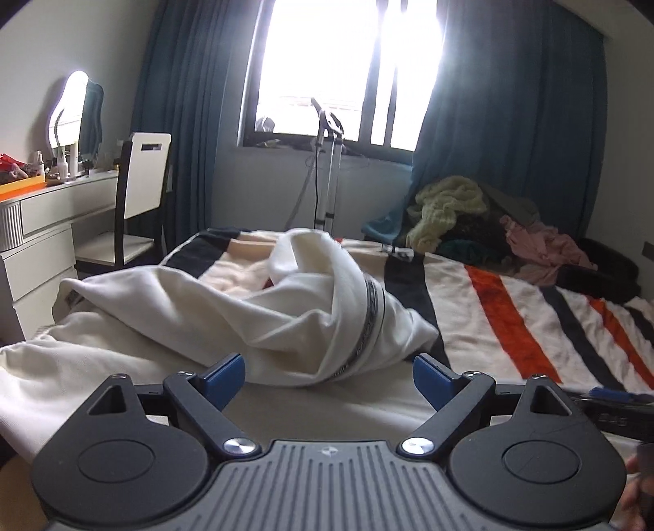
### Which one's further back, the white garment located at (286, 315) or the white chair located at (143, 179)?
the white chair

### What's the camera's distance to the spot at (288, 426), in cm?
~26.1 cm

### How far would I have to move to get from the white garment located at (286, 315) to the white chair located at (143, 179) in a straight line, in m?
~1.227 m

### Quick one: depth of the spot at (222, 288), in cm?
~46.7 cm

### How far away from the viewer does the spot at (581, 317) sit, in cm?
~56.5 cm

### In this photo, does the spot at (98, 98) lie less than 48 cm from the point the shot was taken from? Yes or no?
no

